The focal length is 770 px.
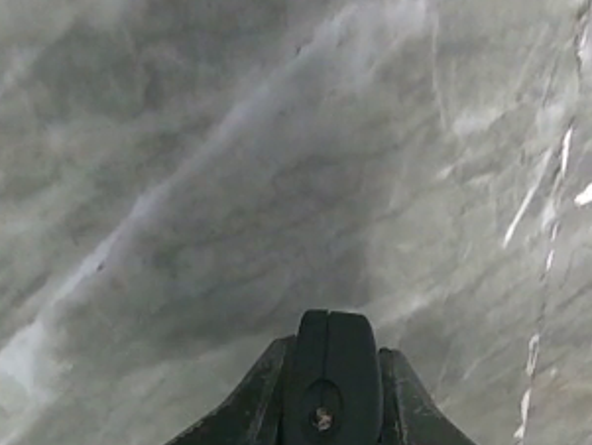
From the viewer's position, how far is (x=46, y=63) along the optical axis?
0.109 meters

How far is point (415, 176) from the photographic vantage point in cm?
14.6

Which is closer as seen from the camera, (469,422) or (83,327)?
(83,327)

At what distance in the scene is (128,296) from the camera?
137 mm

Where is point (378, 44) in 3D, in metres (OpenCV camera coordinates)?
(0.014, -0.029, 0.126)

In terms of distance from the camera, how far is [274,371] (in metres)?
0.127

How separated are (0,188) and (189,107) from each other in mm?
30

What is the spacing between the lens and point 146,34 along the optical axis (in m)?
0.112

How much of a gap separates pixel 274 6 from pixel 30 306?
2.45 inches

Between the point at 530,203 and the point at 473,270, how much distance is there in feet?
0.063

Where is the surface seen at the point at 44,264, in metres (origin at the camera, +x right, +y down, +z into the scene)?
(-0.040, 0.007, 0.127)

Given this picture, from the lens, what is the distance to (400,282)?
162 millimetres

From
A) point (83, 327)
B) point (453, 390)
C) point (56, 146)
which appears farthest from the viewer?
point (453, 390)

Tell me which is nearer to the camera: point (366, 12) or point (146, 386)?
point (366, 12)

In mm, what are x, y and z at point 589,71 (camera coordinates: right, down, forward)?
(57, -30, 148)

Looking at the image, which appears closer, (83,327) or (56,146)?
(56,146)

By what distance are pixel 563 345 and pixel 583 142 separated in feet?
0.220

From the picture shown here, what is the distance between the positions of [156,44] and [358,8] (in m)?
0.032

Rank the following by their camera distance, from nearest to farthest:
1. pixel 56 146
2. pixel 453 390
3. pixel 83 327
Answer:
pixel 56 146
pixel 83 327
pixel 453 390

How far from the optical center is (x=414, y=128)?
140 millimetres

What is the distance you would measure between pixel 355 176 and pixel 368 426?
0.051 meters

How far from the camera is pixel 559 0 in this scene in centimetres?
13.5

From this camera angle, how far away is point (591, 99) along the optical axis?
0.152 m
